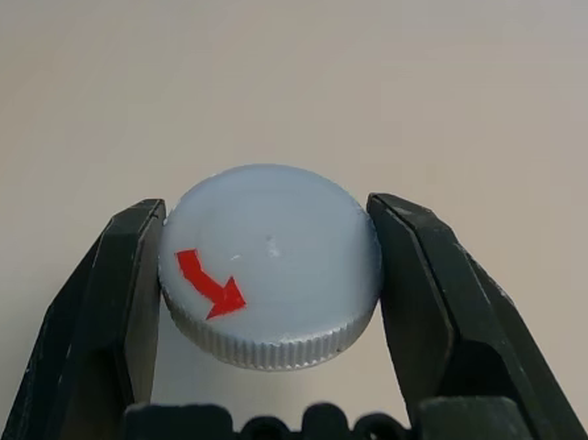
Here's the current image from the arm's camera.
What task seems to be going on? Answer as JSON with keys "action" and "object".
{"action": "gripping", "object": "pale round cap"}
Can you estimate how wide the cap near (272, 265) actually is?
0.048 metres
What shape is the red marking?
A curved arrow
Report the depth value at the cap near (272, 265).
0.111 metres
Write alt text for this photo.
A pale, ridged round cap with a red arrow sits between two dark gripper fingers against a plain beige background.
